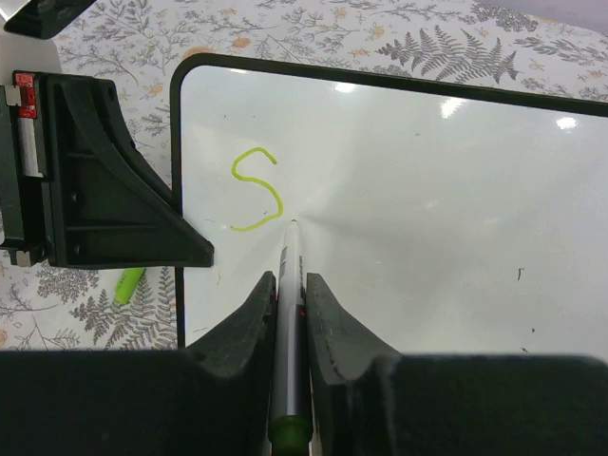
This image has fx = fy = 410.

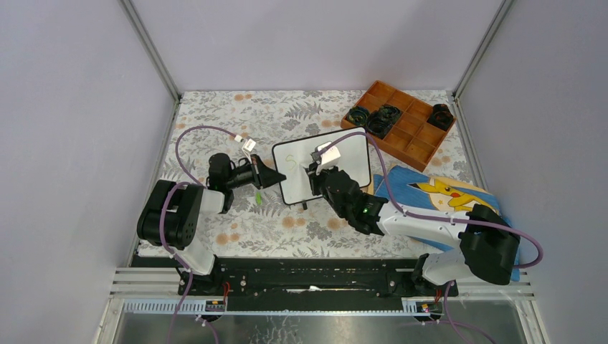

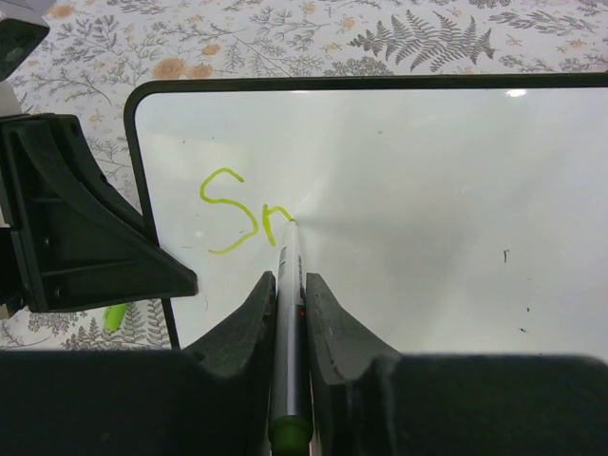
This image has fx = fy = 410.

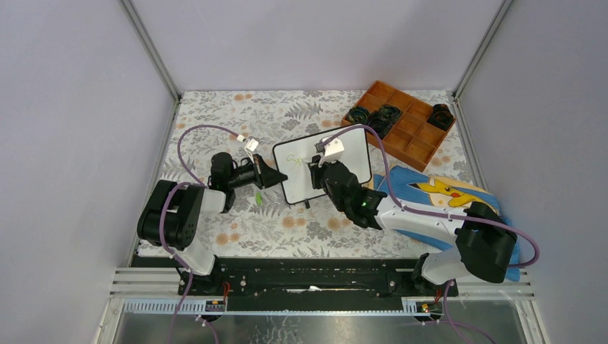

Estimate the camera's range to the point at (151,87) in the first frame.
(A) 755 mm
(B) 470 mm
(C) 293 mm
B
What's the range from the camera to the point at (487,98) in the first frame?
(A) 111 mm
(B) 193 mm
B
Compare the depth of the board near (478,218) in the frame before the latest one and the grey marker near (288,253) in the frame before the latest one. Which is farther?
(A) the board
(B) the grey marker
A
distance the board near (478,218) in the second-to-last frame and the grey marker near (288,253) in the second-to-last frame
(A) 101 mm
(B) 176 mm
A
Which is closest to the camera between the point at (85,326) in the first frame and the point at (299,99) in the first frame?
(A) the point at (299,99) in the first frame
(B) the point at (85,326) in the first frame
A
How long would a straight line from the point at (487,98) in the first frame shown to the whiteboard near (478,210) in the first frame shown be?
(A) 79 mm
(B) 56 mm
B
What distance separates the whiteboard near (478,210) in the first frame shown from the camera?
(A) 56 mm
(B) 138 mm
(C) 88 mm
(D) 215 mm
D
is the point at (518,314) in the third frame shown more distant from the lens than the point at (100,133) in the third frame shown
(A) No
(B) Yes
A
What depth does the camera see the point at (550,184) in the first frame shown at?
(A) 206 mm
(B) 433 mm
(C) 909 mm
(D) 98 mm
A
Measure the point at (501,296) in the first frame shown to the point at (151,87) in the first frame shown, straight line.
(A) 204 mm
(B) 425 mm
B
